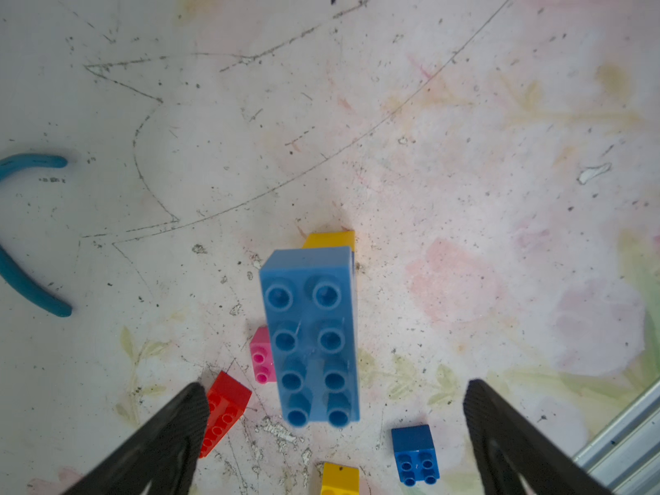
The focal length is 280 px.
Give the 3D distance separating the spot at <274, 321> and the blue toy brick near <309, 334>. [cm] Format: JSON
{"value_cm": 1.3}
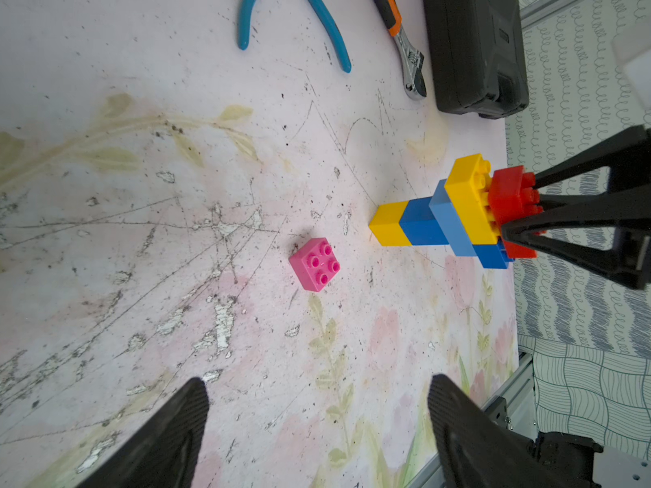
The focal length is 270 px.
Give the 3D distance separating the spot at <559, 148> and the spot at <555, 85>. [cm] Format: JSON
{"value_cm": 13.1}
